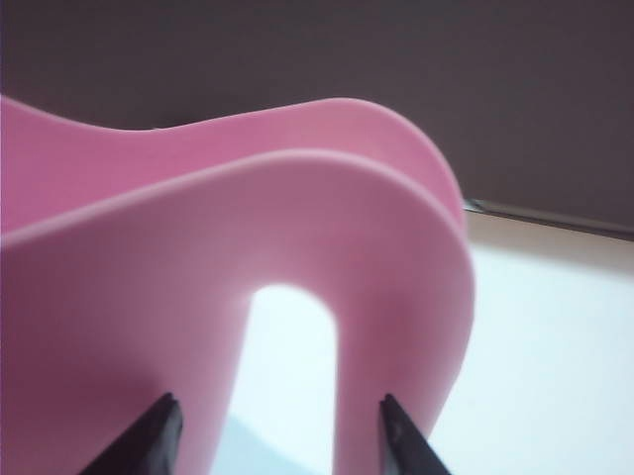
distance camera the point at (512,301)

approx. 0.431 meters

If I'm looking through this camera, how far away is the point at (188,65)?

approx. 0.637 meters

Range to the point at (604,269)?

approx. 0.501 meters

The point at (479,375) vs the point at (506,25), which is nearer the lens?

the point at (479,375)

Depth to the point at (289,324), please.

approx. 0.373 meters

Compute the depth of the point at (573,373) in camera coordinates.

approx. 0.347 meters

